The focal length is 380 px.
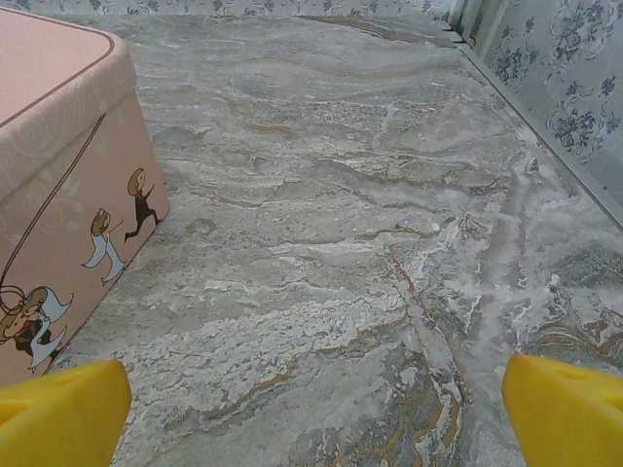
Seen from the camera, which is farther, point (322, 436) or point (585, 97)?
point (585, 97)

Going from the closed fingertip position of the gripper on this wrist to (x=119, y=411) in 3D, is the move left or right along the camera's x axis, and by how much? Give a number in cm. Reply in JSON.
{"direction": "left", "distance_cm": 4.8}

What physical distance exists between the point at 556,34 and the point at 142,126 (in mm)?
380

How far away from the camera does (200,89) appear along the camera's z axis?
27.5 centimetres

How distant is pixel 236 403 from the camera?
0.142m

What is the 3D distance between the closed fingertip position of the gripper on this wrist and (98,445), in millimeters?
50

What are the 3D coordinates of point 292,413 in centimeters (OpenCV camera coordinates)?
(-0.8, 6.7, 14.2)

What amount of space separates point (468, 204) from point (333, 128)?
10.1cm

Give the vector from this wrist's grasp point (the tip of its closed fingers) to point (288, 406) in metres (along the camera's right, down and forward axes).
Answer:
(-0.010, 0.030, 0.050)

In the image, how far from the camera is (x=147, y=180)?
17.2 cm

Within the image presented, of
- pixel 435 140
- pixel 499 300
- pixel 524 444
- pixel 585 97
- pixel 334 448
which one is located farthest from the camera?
pixel 585 97

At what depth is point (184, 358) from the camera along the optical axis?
15.1 centimetres

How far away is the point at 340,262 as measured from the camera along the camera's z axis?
188mm

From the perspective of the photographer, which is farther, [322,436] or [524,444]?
[322,436]

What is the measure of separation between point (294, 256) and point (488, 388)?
0.102 m

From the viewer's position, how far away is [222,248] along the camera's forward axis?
0.187m

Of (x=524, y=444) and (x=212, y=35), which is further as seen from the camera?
(x=212, y=35)

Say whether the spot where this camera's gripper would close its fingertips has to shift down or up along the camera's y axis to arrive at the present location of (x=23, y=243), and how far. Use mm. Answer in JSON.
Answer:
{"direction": "up", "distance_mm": 32}

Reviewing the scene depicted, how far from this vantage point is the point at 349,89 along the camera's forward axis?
0.958 ft

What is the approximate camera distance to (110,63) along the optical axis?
0.129 m

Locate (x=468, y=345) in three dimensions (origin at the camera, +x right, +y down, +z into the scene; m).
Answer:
(0.068, 0.049, 0.165)

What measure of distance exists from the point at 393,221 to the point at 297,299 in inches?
2.84

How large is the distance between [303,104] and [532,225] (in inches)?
6.68

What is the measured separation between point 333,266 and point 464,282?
0.065 m

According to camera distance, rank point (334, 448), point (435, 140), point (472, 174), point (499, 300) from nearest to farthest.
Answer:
point (334, 448) → point (499, 300) → point (472, 174) → point (435, 140)

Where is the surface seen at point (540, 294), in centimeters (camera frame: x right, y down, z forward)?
(11.2, 3.0, 18.5)

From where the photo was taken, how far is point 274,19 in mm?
363
